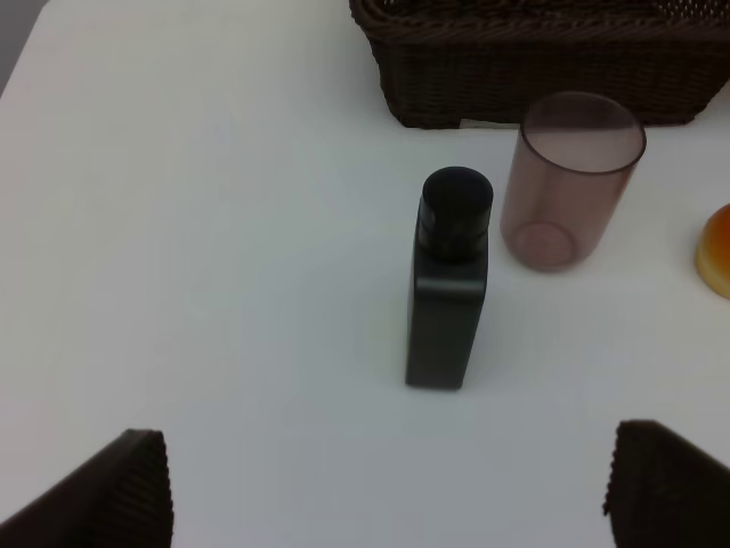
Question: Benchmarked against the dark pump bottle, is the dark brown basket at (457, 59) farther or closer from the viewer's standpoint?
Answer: farther

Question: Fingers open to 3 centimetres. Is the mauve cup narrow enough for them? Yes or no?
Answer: no

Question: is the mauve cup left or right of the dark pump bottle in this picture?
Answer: right

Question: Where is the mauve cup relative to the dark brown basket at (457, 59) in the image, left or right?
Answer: right

